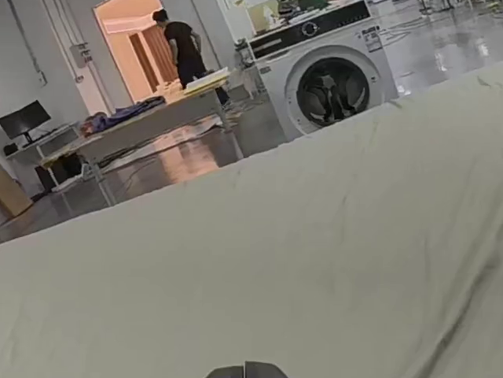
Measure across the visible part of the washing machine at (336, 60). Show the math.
Physical size ≈ 59.8 cm
Edges: (266, 90), (382, 42)
Size in pixels = √((382 - 266)² + (90 - 42)²) = 126 px
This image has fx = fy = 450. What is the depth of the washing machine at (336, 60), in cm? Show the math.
Distance = focal length × physical size / size in pixels = 450 × 59.8 / 126 = 213.6 cm
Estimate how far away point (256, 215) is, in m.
0.79
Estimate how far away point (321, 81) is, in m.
2.13
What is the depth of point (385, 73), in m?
2.02
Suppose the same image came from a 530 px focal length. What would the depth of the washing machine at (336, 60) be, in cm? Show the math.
Distance = focal length × physical size / size in pixels = 530 × 59.8 / 126 = 251.5 cm
